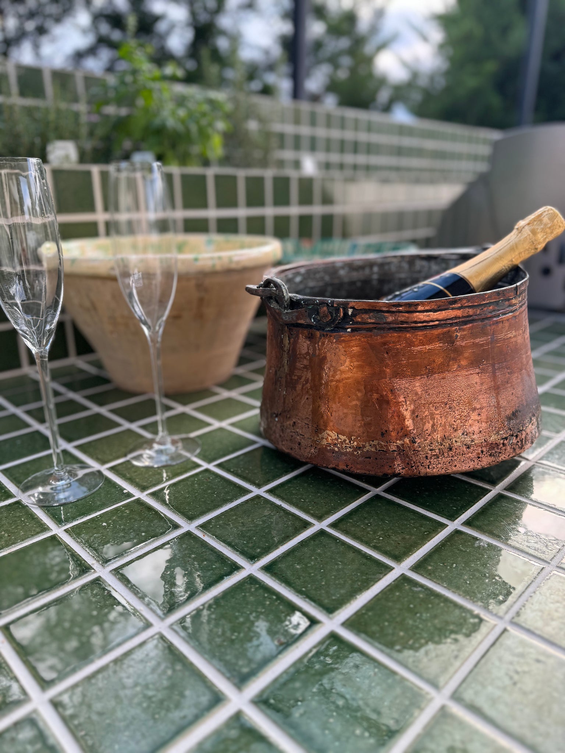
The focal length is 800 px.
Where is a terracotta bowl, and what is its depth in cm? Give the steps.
Pixel: (190, 314)
Edge pixels: (75, 323), (256, 299)
Span in the image = √((256 − 75)² + (323 − 299)²) = 183 px
Real span ≈ 19.0 cm
Depth = focal length × real span / span in the image = 800 × 19.0 / 183 = 83.1 cm
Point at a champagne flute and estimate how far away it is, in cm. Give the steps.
Pixel: (148, 284)
Edge pixels: (134, 162), (166, 464)
Span in the image = √((166 − 134)² + (464 − 162)²) = 304 px
Real span ≈ 26.0 cm
Depth = focal length × real span / span in the image = 800 × 26.0 / 304 = 68.4 cm
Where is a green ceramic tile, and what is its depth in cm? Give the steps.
Pixel: (420, 628)
Edge pixels: (362, 608), (475, 646)
Span in the image = √((475 − 362)² + (646 − 608)²) = 119 px
Real span ≈ 7.4 cm
Depth = focal length × real span / span in the image = 800 × 7.4 / 119 = 49.7 cm
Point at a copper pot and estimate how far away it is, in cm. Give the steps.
Pixel: (395, 367)
Edge pixels: (267, 344), (536, 391)
Span in the image = √((536 − 267)² + (391 − 344)²) = 273 px
Real span ≈ 20.3 cm
Depth = focal length × real span / span in the image = 800 × 20.3 / 273 = 59.5 cm
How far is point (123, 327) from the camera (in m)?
0.817
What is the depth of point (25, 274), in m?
0.560
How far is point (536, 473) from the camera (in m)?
0.649
